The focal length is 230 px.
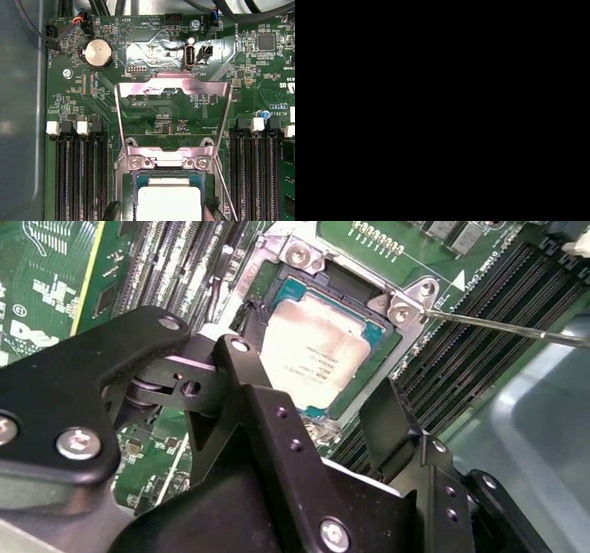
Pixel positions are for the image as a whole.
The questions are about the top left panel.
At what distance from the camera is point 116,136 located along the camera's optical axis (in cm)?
16.6

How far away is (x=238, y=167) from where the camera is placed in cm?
15.8

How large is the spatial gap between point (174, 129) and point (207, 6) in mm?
103

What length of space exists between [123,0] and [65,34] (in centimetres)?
6.1

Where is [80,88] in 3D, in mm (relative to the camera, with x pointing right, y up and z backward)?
(-50, 16, -170)

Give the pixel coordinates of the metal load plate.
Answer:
(167, 86)

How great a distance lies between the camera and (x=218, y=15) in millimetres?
169

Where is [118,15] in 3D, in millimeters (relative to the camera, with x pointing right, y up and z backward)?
(-22, 72, -172)

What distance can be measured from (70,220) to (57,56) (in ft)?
0.399

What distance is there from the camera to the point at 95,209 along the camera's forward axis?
162mm

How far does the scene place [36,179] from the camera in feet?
0.521

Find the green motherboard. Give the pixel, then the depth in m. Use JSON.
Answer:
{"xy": [242, 78], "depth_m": 0.165}

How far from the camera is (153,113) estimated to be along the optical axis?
6.54 inches

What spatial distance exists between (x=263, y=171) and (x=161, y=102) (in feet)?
0.284

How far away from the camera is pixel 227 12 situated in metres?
0.145

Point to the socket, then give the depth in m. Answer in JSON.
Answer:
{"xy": [167, 159], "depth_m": 0.159}

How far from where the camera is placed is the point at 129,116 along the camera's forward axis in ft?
0.547

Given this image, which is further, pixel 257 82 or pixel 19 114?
pixel 257 82

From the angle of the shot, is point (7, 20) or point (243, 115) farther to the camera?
point (243, 115)
